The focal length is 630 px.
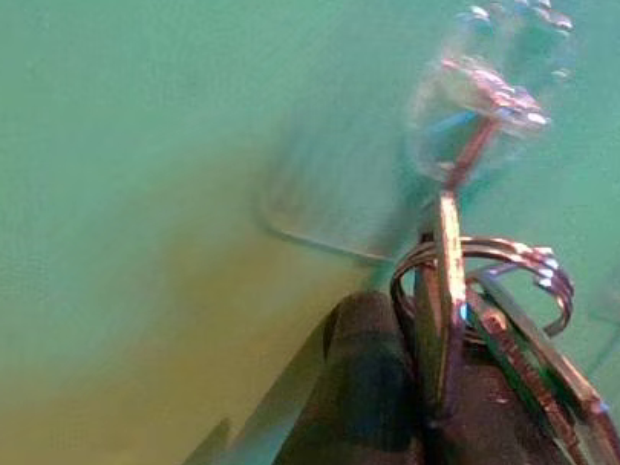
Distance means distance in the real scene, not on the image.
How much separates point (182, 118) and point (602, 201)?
7.8 cm

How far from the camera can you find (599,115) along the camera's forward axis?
0.306ft

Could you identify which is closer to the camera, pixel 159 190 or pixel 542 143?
pixel 159 190

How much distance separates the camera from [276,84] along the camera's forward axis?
68 millimetres

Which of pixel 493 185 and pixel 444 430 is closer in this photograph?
pixel 444 430

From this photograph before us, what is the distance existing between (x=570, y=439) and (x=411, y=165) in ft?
0.128

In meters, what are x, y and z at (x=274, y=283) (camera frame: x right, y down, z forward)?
(-0.005, 0.007, 0.084)

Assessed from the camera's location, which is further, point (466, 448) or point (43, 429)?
point (43, 429)

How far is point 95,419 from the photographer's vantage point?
86 mm

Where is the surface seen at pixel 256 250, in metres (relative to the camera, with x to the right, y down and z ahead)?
(-0.007, 0.002, 0.080)

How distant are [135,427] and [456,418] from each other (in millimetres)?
48

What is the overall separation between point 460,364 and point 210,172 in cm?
3.5

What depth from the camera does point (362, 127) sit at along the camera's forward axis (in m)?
0.077

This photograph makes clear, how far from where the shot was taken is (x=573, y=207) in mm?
105

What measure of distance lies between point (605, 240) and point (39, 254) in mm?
99

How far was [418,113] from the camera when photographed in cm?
7.9

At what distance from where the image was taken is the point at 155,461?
0.318 feet

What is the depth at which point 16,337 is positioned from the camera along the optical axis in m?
0.073

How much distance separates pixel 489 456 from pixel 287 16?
0.049 m

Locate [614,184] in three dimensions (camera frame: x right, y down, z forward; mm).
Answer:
(53, -8, 107)

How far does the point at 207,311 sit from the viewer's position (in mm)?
83
